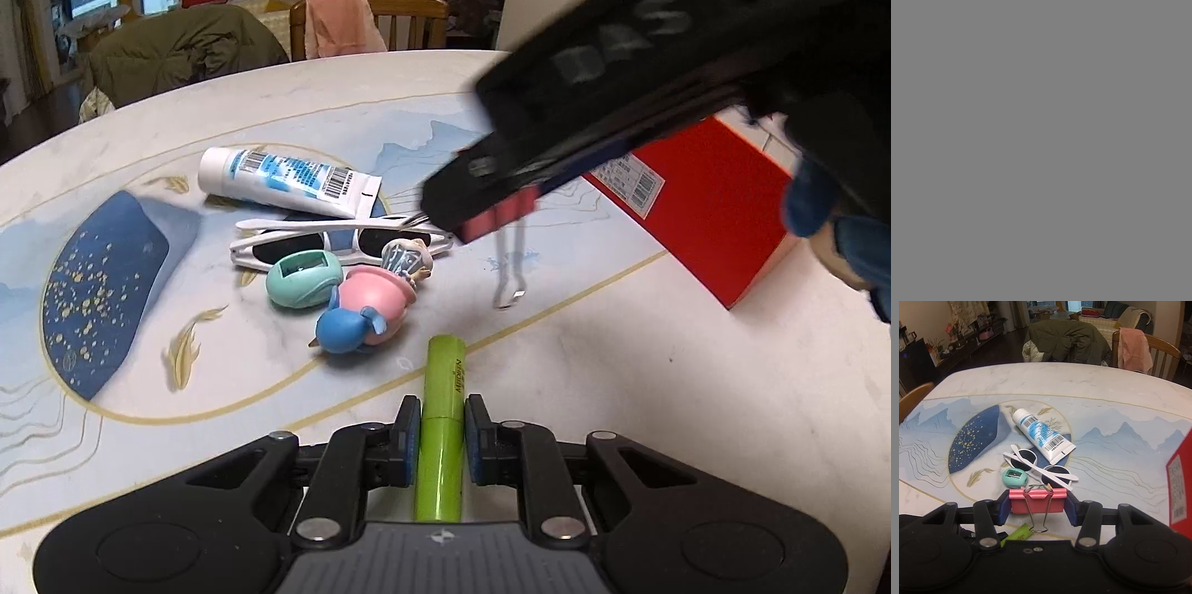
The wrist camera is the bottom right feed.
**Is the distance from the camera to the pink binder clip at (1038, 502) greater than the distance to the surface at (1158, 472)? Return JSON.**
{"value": false}

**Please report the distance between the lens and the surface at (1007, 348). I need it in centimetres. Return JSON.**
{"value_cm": 286.7}

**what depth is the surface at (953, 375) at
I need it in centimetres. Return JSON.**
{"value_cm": 56.8}

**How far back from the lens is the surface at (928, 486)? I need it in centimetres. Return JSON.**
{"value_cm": 26.9}

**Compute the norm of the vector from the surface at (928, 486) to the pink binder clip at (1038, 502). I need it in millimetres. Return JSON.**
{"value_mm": 264}

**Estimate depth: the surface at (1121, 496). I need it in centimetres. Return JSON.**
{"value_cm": 22.8}

